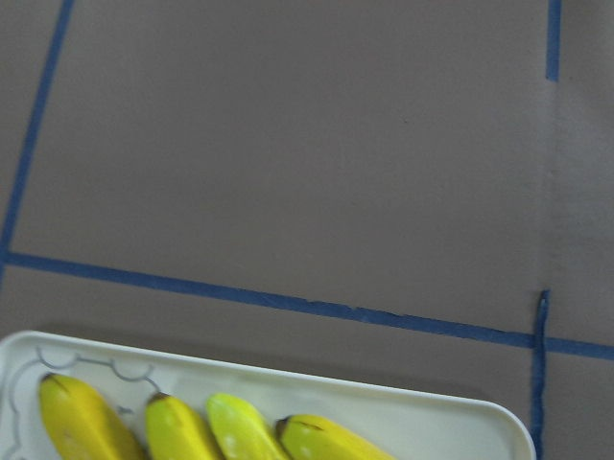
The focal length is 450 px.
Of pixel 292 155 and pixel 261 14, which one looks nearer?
pixel 292 155

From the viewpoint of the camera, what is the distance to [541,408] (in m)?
0.312

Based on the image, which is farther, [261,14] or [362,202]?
[261,14]

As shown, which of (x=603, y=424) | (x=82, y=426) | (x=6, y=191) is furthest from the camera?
(x=6, y=191)

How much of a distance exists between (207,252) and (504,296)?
8.73 inches

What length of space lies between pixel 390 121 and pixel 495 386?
8.34 inches

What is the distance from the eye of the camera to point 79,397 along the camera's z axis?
29.3cm

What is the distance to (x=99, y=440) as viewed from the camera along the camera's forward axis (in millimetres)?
284

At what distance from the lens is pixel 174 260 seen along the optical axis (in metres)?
0.337

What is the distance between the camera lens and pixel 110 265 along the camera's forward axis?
1.105 feet

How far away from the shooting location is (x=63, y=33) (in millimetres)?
373

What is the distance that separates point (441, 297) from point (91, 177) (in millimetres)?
283

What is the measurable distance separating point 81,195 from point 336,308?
216mm

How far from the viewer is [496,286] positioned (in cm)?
32.8

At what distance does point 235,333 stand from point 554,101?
30.7cm

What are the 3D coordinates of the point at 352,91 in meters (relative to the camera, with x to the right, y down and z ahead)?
(0.036, -0.113, 0.358)

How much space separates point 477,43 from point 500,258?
0.177 meters

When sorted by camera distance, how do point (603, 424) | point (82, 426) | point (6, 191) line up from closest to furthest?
point (82, 426), point (603, 424), point (6, 191)

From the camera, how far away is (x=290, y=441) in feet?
0.938

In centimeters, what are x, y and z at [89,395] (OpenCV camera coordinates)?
(-14.6, 10.9, 29.9)

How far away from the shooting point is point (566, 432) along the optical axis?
1.012 feet

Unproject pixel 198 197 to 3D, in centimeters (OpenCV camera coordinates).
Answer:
(-8.5, -2.7, 34.5)
